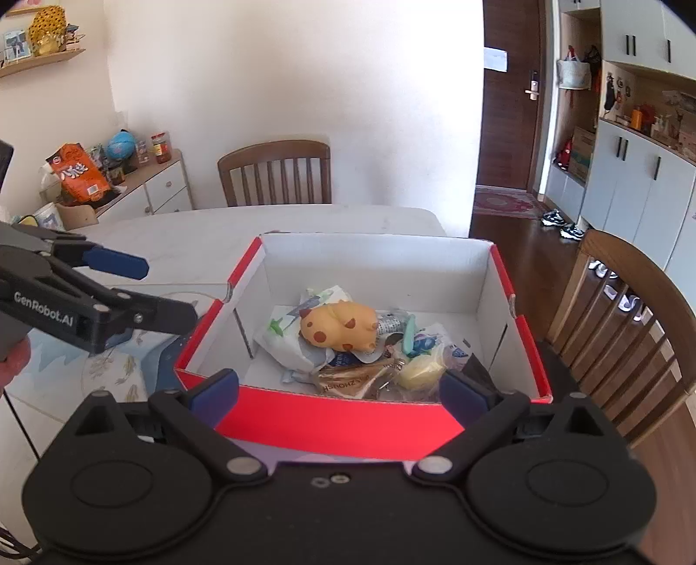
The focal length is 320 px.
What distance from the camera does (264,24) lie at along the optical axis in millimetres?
871

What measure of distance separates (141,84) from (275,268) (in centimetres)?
136.7

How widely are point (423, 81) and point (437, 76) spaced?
0.190 ft

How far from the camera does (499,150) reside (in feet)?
8.19

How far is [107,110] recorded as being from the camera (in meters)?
1.03

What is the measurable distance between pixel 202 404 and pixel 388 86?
1260mm

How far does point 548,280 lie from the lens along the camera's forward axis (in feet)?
5.45

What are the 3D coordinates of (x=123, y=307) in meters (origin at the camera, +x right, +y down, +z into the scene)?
(-0.103, 0.005, 0.129)

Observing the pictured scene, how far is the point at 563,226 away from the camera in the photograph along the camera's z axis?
79.88 inches

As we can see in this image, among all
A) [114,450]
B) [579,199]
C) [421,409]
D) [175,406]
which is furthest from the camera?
[579,199]

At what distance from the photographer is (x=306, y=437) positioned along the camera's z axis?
0.25 metres

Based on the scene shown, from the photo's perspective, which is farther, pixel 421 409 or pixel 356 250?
pixel 356 250

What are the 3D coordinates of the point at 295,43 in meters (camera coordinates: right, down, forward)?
(-0.170, -0.950, 0.926)

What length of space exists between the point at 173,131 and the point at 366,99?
0.85m

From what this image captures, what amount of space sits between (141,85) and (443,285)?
151.8 centimetres

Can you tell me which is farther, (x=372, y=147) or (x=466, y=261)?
(x=372, y=147)

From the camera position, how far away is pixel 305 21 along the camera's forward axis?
2.840 ft

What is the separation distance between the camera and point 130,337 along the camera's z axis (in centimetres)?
40.1

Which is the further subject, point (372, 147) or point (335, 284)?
point (372, 147)

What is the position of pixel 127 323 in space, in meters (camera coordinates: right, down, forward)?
(-0.102, 0.012, 0.131)

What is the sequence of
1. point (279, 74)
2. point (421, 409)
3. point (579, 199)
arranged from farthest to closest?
point (579, 199) > point (279, 74) > point (421, 409)

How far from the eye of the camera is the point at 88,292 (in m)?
0.12

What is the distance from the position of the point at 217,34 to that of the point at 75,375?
4.184 feet
